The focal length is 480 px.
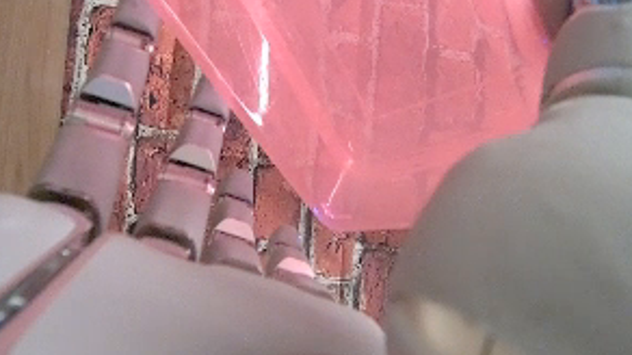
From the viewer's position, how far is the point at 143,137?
553mm

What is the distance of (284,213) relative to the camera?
1.925ft

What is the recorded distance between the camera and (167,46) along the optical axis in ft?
1.827

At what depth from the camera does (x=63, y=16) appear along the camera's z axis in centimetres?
50.1

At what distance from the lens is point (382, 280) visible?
0.614m

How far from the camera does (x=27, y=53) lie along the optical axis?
1.390 ft
